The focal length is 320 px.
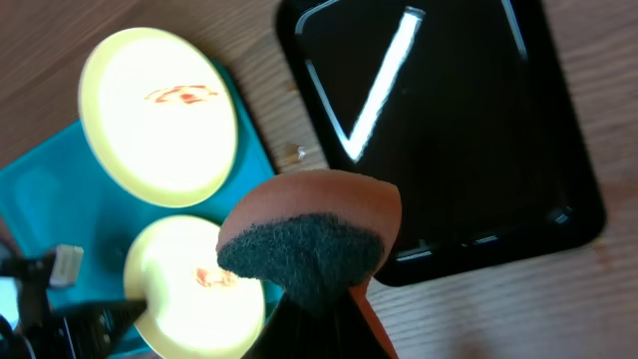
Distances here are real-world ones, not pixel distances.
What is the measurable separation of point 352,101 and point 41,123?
1.350ft

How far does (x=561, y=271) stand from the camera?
287 mm

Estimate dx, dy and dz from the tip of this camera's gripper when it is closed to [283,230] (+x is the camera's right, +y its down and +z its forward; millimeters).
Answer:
(-8, -21, -9)

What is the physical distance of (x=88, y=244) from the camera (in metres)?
0.441

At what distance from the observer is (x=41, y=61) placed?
0.398 meters

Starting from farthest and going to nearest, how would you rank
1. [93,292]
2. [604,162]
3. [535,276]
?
[93,292]
[535,276]
[604,162]

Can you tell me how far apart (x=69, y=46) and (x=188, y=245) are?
277mm

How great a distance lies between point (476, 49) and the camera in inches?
10.47

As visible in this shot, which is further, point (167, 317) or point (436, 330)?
point (167, 317)

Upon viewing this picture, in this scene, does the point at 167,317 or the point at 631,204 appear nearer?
the point at 631,204

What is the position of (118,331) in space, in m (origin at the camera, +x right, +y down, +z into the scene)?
(-0.219, 0.170, 0.355)

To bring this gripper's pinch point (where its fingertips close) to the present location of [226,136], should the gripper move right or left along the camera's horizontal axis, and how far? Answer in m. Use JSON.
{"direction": "left", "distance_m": 0.092}

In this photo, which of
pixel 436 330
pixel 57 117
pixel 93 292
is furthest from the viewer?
pixel 93 292

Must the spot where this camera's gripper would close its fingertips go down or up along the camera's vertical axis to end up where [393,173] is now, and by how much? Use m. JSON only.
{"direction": "up", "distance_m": 0.040}

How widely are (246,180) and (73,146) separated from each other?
0.804 ft

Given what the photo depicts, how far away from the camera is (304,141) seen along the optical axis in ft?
1.072

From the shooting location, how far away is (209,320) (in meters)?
0.395

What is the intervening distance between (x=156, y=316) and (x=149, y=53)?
12.59 inches

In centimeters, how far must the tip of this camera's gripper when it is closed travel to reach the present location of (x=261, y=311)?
30.6

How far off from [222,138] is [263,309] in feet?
0.648

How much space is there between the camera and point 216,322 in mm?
393

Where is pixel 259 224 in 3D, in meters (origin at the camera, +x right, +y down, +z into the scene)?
(-0.015, 0.013, 0.089)

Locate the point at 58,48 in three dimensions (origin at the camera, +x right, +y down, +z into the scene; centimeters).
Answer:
(-31.1, -15.6, 38.6)

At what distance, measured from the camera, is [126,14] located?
35.1 centimetres

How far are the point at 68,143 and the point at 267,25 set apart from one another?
0.302 metres

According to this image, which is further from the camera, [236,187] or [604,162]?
[236,187]

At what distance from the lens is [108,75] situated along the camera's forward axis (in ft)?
1.108
